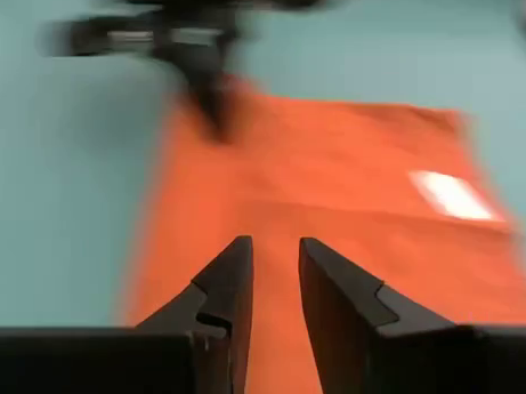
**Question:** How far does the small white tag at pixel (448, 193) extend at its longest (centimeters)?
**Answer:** Approximately 6.5 centimetres

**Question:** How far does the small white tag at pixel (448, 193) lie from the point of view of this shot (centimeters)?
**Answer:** Approximately 30.8 centimetres

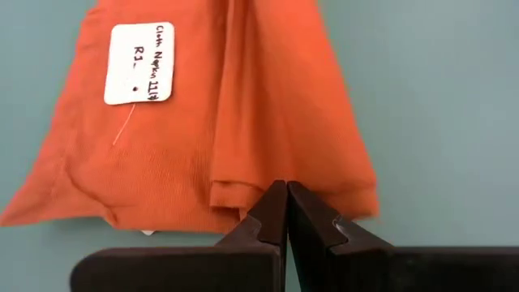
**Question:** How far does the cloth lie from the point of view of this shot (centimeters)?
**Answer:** Approximately 13.6 centimetres

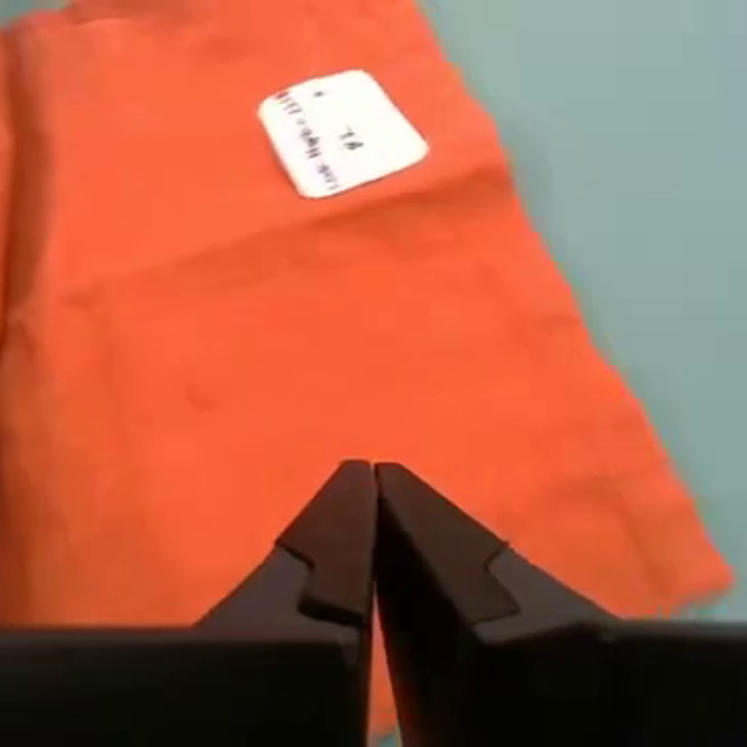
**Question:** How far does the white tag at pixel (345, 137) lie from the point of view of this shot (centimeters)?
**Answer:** Approximately 20.7 centimetres

